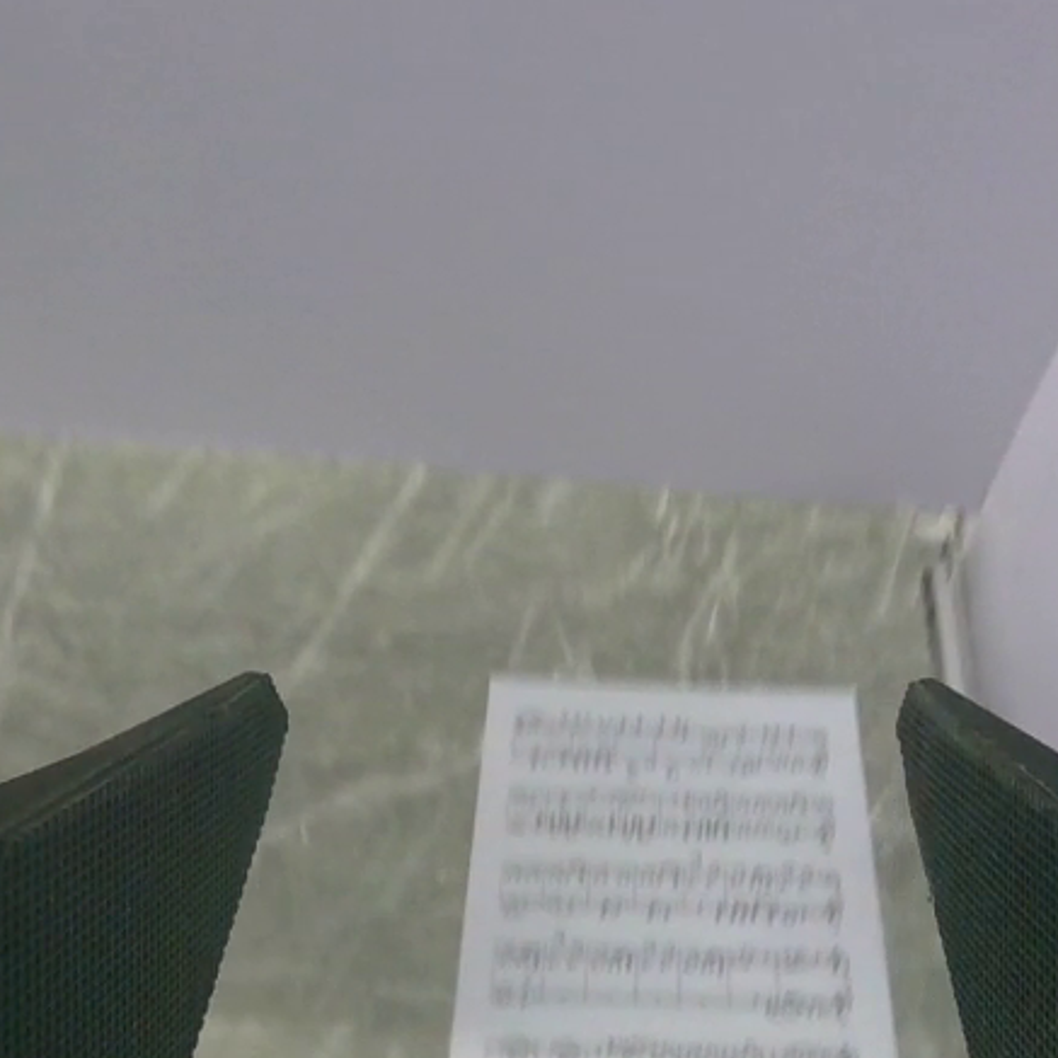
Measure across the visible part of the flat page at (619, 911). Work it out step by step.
True size ~ 21.2 cm
Endpoints: (466, 911), (880, 911)
Apparent size = 880 - 466 = 414 px
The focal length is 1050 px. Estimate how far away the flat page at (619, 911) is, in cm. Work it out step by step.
Distance = focal length * true size / apparent size = 1050 * 21.2 / 414 = 53.8 cm
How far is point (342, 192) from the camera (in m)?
0.554
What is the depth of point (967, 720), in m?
0.121
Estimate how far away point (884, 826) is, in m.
0.567
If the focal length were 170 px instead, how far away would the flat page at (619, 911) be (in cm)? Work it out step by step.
Distance = focal length * true size / apparent size = 170 * 21.2 / 414 = 8.7 cm
